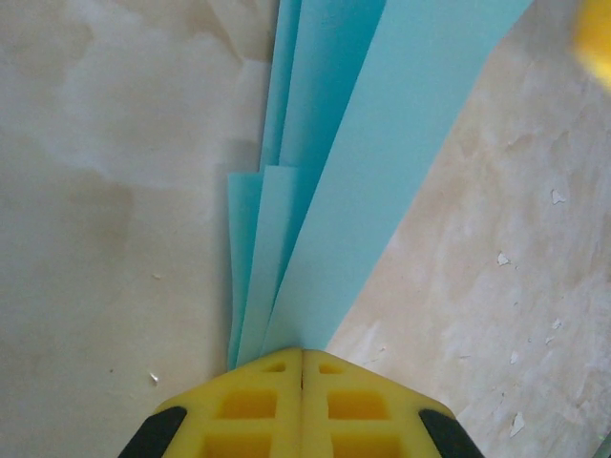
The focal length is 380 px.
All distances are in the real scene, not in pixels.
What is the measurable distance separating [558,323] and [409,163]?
0.564 ft

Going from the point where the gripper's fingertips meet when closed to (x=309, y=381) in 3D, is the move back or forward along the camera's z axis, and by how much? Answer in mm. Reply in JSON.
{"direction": "back", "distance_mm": 20}

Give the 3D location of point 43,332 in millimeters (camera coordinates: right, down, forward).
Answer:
(-43, 17, 62)

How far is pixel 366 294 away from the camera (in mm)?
108

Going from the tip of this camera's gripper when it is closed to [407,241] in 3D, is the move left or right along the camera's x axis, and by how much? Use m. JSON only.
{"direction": "right", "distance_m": 0.032}

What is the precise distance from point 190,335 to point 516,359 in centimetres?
16.4

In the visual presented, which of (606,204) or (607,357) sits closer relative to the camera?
(606,204)

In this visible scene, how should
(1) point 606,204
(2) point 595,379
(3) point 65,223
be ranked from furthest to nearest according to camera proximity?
(2) point 595,379 > (1) point 606,204 > (3) point 65,223

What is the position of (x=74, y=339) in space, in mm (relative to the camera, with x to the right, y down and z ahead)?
(-39, 19, 65)

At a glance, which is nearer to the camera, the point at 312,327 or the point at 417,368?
the point at 312,327

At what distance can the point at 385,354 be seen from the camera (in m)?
0.12

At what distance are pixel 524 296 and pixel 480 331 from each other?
3.8 centimetres

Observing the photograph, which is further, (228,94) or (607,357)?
(607,357)

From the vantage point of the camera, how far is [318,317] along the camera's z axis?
0.311 ft

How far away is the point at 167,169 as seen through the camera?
70 mm

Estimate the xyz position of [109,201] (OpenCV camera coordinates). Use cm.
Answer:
(-3.3, -0.5, 6.5)

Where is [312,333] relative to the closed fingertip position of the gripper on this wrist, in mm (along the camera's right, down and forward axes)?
(3, -9, 1)

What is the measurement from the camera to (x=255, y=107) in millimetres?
79

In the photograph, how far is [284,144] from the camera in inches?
3.22

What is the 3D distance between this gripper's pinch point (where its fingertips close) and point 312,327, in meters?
0.01

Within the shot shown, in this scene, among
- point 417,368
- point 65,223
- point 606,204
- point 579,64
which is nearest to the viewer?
point 65,223

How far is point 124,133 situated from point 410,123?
6.2cm

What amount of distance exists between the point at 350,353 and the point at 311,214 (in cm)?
4.6

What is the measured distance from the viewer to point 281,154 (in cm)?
8.2

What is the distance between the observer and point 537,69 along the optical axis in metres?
0.15

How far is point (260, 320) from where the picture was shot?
86 mm

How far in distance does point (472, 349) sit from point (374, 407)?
9.6 centimetres
